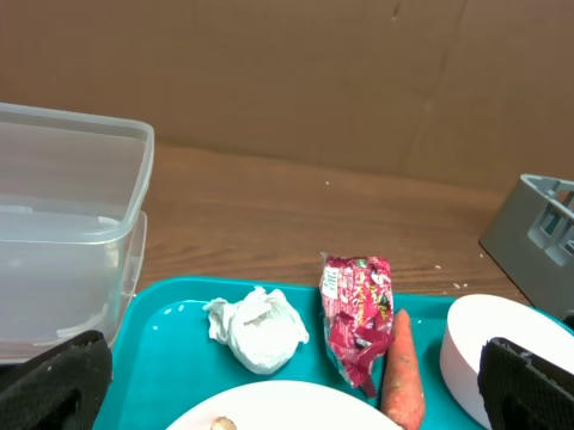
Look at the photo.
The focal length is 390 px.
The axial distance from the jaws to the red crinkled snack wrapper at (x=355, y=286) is 211 mm.
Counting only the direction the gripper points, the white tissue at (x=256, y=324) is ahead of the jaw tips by 149 mm.
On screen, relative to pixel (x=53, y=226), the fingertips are lower.
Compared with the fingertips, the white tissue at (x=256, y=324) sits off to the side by 28 mm left.
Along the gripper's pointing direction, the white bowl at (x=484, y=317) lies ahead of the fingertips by 194 mm.
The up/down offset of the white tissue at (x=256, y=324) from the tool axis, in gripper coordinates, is 123 mm down.
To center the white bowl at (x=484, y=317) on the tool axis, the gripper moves 166 mm right and 156 mm down.
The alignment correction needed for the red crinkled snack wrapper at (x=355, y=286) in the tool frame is 53 mm right and 134 mm down.
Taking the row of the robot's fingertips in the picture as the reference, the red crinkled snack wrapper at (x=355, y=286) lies above it.
